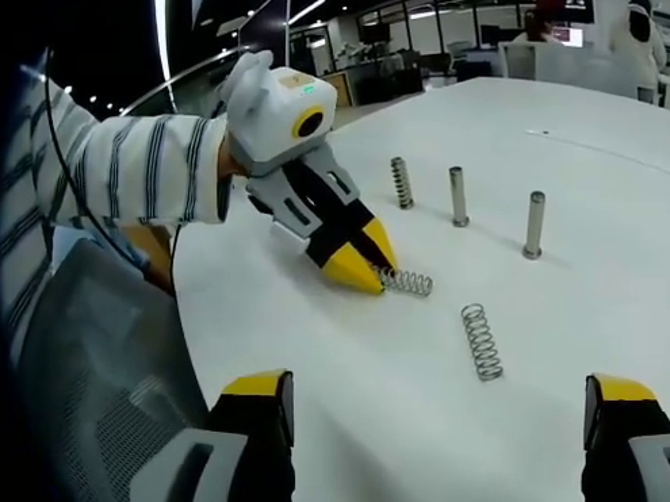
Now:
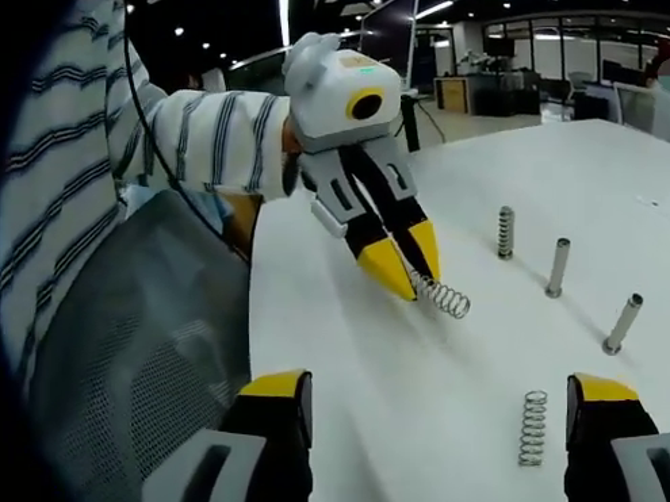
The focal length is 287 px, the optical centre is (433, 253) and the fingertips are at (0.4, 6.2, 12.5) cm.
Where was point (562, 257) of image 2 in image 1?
[459, 187]
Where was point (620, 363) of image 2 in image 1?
[545, 264]
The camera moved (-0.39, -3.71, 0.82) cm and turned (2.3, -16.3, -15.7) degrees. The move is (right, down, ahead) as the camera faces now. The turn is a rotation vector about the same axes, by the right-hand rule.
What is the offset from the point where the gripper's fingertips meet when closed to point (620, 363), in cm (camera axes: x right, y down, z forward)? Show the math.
Same point in image 1: (545, 264)
Lens distortion: too large to triangulate
Estimated depth ≈ 18.2 cm
Right of the camera ≈ 15.0 cm
Down from the camera ≈ 8.8 cm
From the fingertips = (right, down, depth) − fingertips = (15.0, 8.8, 18.2) − (0.4, 6.2, 12.5) = (14.6, 2.6, 5.7) cm
If I closed now, would that point be between the fingertips? no
